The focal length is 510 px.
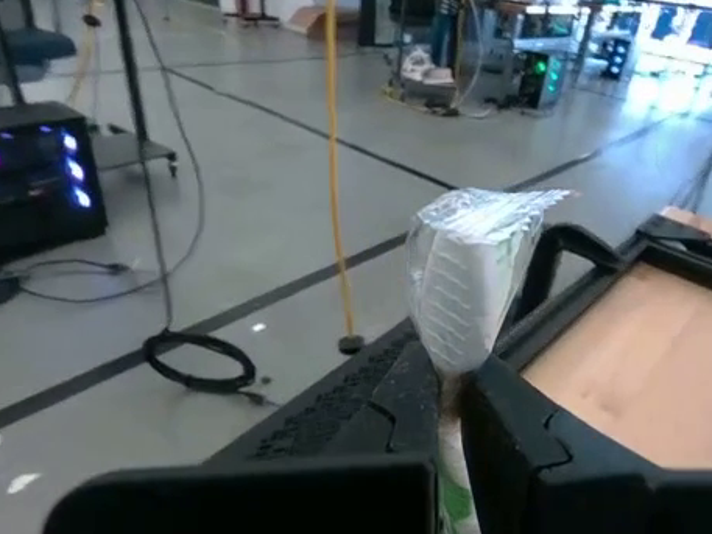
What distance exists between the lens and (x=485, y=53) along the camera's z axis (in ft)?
13.901

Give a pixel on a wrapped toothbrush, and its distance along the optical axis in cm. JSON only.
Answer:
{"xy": [463, 305], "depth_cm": 8.8}

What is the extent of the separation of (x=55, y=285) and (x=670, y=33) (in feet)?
16.466

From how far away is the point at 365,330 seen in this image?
1716mm

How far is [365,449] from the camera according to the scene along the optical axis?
2.44 inches

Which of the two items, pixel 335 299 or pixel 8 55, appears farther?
pixel 8 55

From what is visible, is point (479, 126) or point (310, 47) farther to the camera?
point (310, 47)

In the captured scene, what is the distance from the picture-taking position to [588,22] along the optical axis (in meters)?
4.410

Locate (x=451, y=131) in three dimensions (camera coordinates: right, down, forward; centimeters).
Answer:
(70.3, -99.5, 366.5)

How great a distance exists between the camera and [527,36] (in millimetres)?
4277

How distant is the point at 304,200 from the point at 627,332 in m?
2.253

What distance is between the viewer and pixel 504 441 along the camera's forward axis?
0.068m

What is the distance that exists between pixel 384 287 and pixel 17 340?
1.190 metres

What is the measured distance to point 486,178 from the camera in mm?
2935

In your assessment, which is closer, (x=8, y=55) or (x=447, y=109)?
(x=8, y=55)

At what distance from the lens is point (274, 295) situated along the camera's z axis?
186.0 centimetres

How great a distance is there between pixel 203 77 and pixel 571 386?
4.675m

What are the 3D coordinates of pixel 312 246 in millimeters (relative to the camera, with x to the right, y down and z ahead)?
(-178, -85, 2160)
